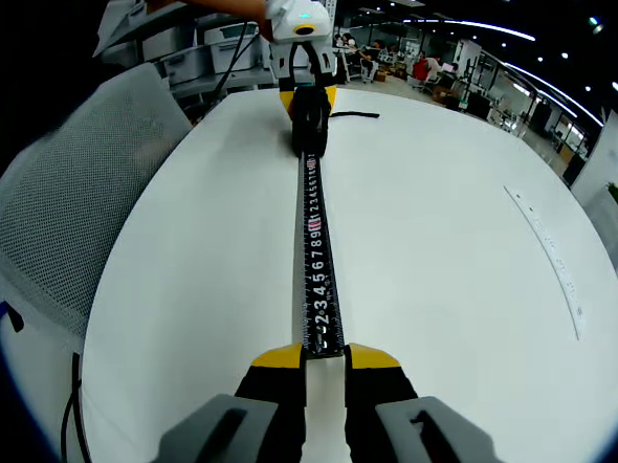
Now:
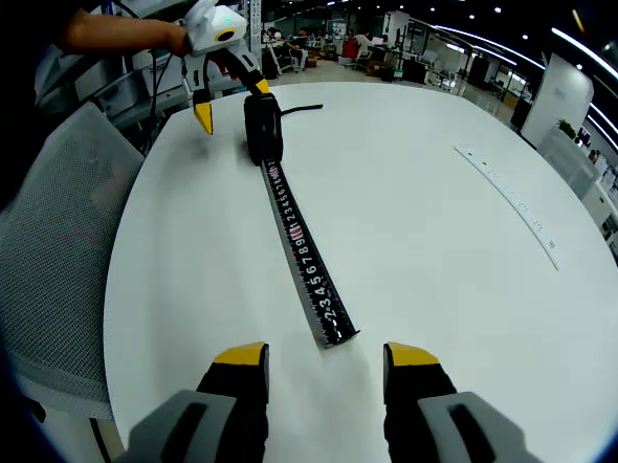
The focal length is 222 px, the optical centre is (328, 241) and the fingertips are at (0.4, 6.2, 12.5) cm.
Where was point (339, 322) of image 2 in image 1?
[329, 331]
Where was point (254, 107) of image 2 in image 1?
[303, 98]
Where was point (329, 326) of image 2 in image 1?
[315, 331]
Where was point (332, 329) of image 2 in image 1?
[316, 336]
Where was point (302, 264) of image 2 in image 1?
[309, 257]
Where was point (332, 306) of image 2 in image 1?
[327, 310]
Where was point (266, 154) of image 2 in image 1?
[308, 146]
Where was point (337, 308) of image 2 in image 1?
[332, 314]
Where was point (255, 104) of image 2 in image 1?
[305, 95]
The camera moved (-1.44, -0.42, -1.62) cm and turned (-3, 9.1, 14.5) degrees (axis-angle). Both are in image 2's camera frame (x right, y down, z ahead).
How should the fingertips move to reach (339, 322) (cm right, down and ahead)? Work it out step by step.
Same point in image 1: (329, 331)
Lens distortion: small
Corrected for the turn = (329, 331) rotated by (3, -9.1, -14.5) degrees = (315, 320)
Parallax in x = 315 − 339 = -24 px
Pixels from centre = 315 − 328 = -13 px
Depth = (focal length × move right − pixels from centre × move ahead) / parallax = (222 × (-1.44) − (-13) × (-1.62)) / (-24) = (-319.68 − 21.06) / (-24) = -340.74 / (-24) = 14.2 cm
Right of the camera ≈ 0.8 cm
Down from the camera ≈ 5.4 cm
From the fingertips = (right, down, depth) − fingertips = (0.8, 5.4, 14.2) − (0.4, 6.2, 12.5) = (0.4, -0.8, 1.7) cm
Between the fingers? no
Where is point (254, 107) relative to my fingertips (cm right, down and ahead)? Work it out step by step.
Same point in image 1: (303, 98)
Lens distortion: too large to triangulate
Depth ≈ 22.3 cm
Right of the camera ≈ -9.0 cm
Down from the camera ≈ -16.3 cm
From the fingertips = (right, down, depth) − fingertips = (-9.0, -16.3, 22.3) − (0.4, 6.2, 12.5) = (-9.4, -22.5, 9.8) cm
Between the fingers? no
